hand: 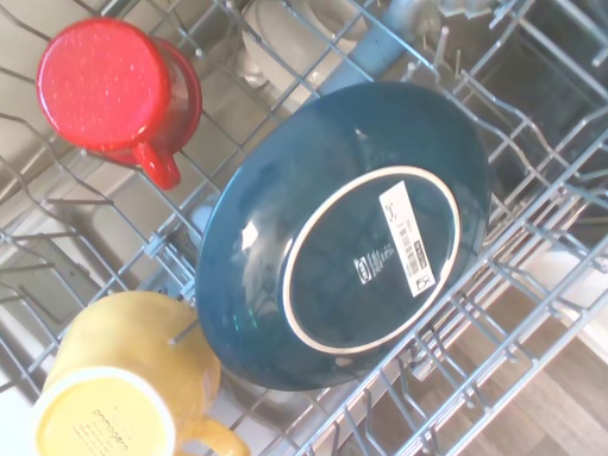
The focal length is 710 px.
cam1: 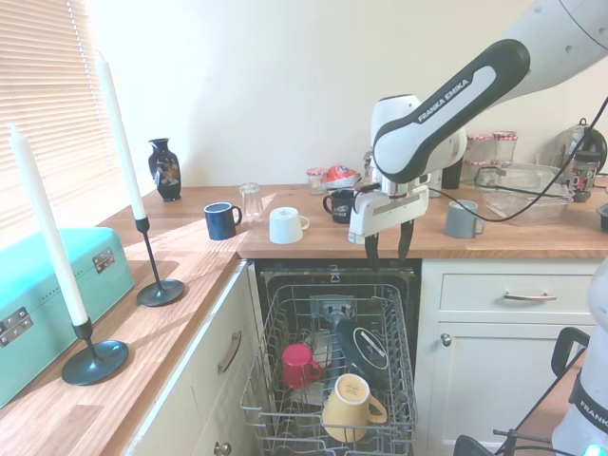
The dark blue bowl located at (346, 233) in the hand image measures 19.9 cm across.
